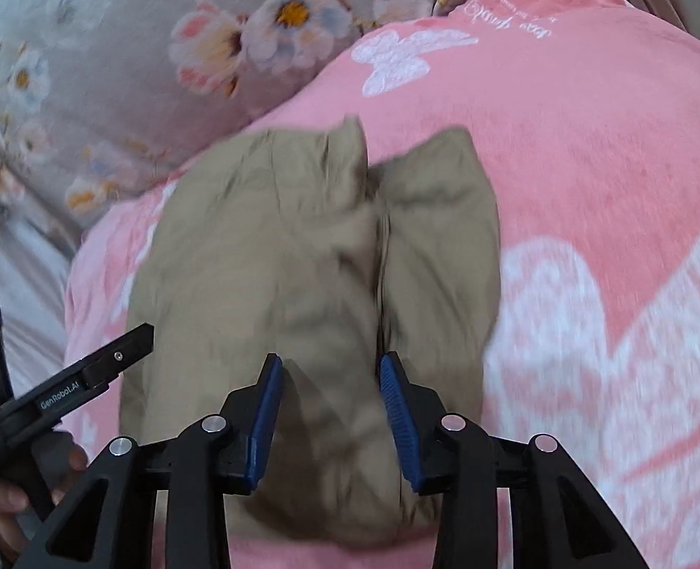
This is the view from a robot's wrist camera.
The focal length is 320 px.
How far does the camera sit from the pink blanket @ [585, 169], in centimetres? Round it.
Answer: 17 cm
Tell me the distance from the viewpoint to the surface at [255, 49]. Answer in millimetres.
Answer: 483 mm
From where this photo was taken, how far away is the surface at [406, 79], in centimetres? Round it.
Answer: 37 cm
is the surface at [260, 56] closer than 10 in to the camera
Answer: no
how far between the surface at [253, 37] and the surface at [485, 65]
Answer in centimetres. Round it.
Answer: 44 cm
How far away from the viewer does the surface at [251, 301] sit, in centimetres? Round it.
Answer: 14 cm
